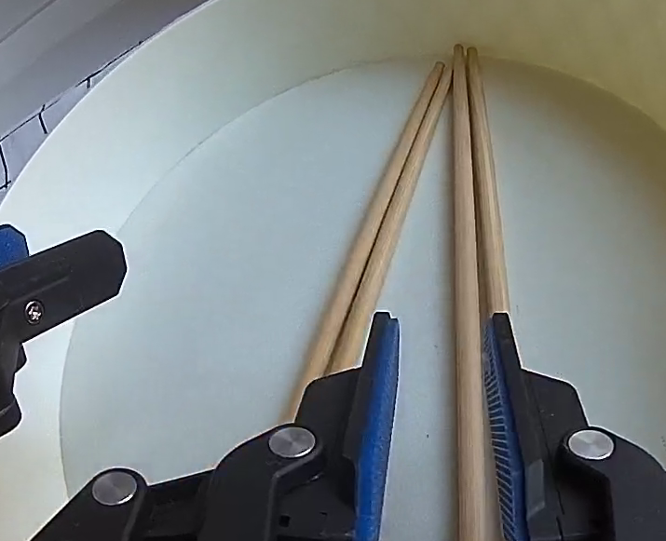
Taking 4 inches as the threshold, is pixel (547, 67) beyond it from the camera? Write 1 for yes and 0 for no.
1
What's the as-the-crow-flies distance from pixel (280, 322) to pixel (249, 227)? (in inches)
1.9 inches.
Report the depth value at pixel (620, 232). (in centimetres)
16.5 centimetres.
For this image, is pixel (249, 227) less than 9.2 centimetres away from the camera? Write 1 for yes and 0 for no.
0
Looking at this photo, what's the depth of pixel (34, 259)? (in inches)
5.1 inches.
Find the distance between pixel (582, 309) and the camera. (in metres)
0.158 metres.
